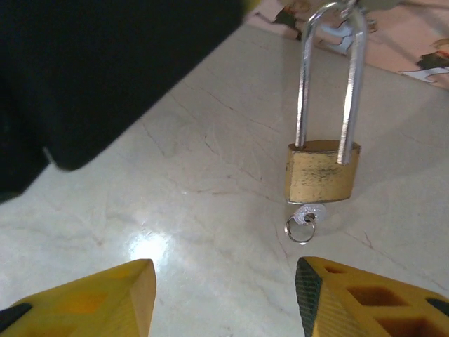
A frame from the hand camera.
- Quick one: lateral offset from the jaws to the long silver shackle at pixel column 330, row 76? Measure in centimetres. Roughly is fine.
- Should be 5 centimetres right.
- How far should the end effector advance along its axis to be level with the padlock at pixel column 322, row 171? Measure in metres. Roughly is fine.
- The padlock at pixel column 322, row 171: 0.04 metres.
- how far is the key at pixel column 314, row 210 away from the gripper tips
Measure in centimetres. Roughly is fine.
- About 6 centimetres straight-line.
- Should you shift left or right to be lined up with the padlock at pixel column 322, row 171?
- Going by the photo, right.
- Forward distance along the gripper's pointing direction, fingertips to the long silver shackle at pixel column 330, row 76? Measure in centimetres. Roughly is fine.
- It's 7 centimetres.
